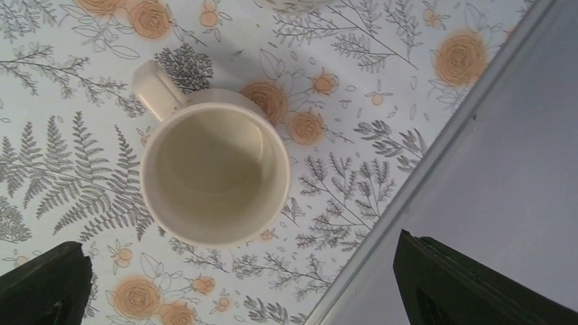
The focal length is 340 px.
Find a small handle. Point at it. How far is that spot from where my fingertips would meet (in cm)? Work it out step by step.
Where the fingertips would meet: pixel (250, 258), depth ~ 9.5 cm
Small handle: pixel (156, 91), depth ~ 19.6 cm
Forward = object depth - fingertip depth = 19.6 - 9.5 = 10.1 cm
Right of the fingertips ~ -5.2 cm
Down from the fingertips ~ -6.1 cm
Distance = sqrt(forward**2 + right**2 + down**2) = sqrt(10.1**2 + (-5.2)**2 + (-6.1)**2) = 12.9 cm
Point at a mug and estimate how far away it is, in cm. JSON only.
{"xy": [215, 170], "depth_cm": 27.6}
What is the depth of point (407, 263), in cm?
9.7
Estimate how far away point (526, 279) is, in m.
0.317
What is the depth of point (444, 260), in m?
0.079
